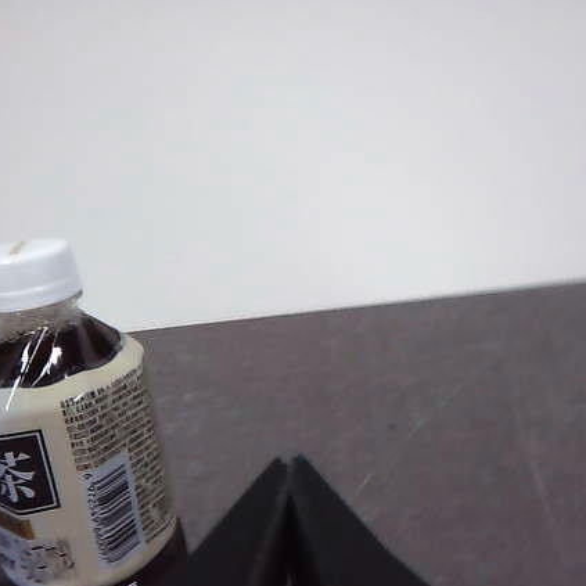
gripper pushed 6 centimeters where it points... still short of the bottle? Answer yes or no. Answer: yes
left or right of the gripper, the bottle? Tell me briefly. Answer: To grasp the bottle, the jaws have to slide left.
